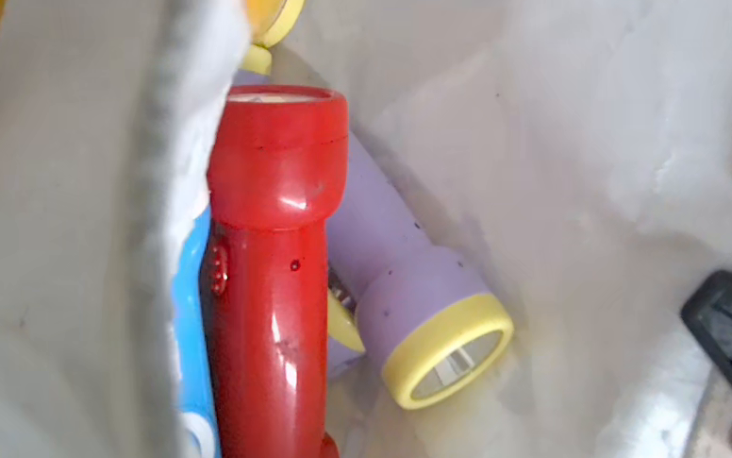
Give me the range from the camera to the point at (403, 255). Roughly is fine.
Its depth is about 22 centimetres.
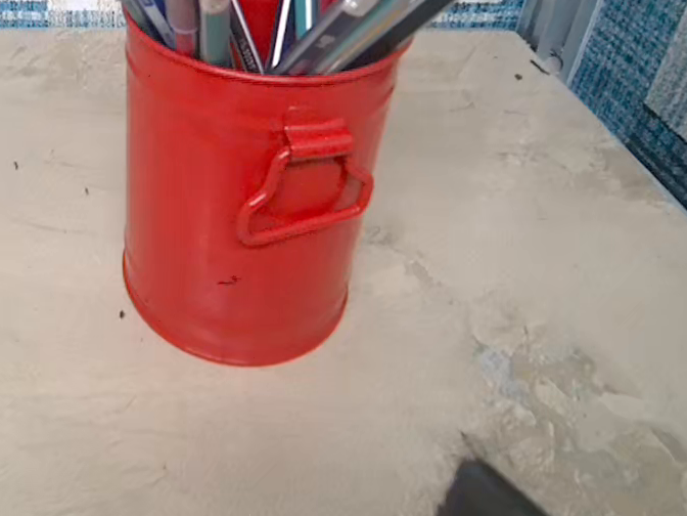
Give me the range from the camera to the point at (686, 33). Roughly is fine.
Its depth is about 45 centimetres.
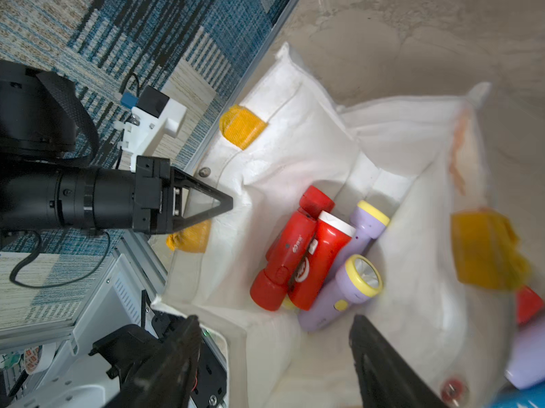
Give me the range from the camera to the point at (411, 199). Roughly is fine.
Its depth is about 29 centimetres.
